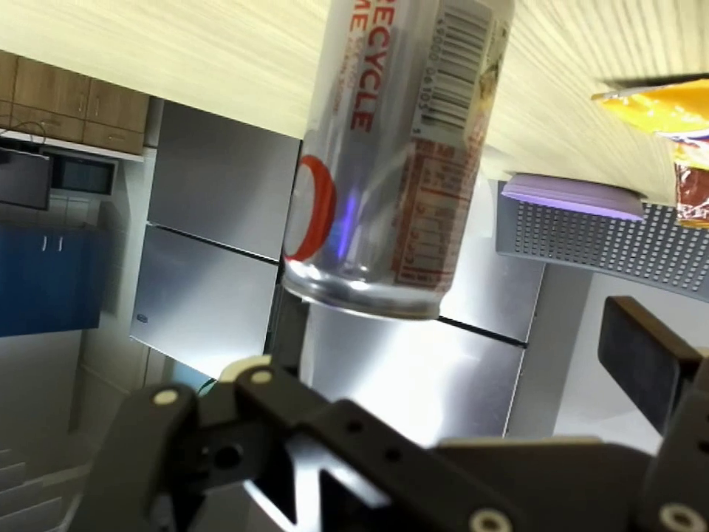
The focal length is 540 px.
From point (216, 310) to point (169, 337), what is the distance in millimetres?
350

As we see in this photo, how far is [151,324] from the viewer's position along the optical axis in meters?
2.47

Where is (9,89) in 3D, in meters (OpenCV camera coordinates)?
(-2.307, -1.181, 3.629)

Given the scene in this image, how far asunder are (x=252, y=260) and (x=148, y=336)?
78.7cm

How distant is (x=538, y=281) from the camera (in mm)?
1618

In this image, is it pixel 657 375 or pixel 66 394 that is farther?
pixel 66 394

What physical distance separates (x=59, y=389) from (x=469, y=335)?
438.8 cm

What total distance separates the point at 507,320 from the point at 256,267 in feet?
3.11

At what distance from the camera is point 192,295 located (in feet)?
7.52

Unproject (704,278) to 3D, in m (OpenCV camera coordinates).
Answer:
(0.651, 0.023, 1.011)

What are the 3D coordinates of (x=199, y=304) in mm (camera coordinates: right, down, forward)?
(-652, 159, 2271)

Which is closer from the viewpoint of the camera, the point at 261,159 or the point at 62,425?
the point at 261,159

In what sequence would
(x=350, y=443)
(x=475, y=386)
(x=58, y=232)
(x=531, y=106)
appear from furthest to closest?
(x=58, y=232) → (x=475, y=386) → (x=531, y=106) → (x=350, y=443)

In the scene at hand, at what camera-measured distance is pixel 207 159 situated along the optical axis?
2171 mm

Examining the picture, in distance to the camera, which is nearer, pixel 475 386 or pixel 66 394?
pixel 475 386

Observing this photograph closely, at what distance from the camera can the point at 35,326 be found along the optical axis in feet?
14.76

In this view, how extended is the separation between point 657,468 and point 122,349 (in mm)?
4922

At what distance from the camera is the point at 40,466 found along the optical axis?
4.83m

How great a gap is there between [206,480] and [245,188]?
200.1 cm

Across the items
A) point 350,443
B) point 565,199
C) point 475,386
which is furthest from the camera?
point 475,386

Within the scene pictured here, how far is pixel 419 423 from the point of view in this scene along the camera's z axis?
1871 millimetres

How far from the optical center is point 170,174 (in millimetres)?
2314

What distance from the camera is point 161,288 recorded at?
242.0 cm
